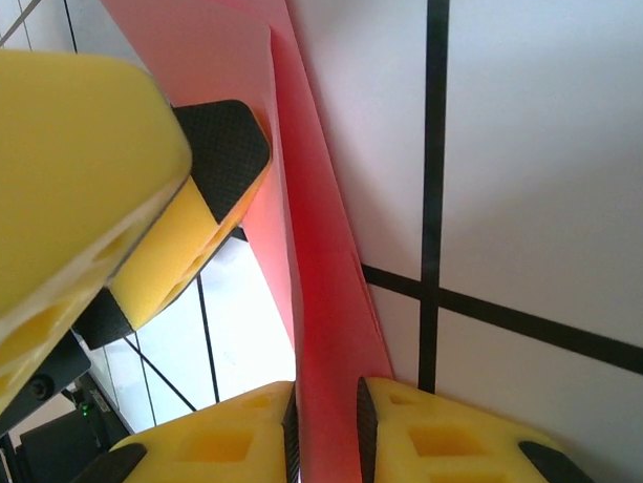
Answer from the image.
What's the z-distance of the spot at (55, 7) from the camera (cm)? 20.7 cm.
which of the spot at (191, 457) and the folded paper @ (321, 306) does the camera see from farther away The folded paper @ (321, 306).
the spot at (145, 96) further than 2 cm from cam Yes.
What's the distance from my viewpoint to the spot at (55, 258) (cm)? 3.9 cm.
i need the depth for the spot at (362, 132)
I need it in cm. 8.0 cm.
